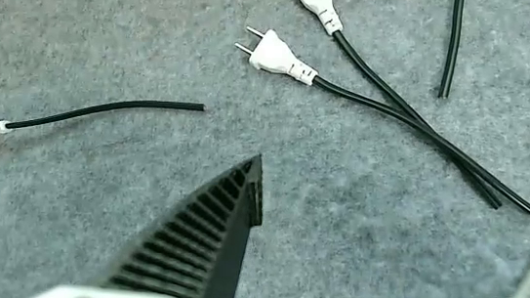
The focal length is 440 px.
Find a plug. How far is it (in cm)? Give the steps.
Pixel: (272, 56)
Opposite edges: (265, 70), (288, 46)
Span in the image = sqrt((288 - 265)**2 + (70 - 46)**2) = 33 px
True span ~ 1.9 cm
Depth = focal length * true span / span in the image = 440 * 1.9 / 33 = 25.3 cm
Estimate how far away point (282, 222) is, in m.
0.235
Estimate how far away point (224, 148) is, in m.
0.255
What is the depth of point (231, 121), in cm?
26.0
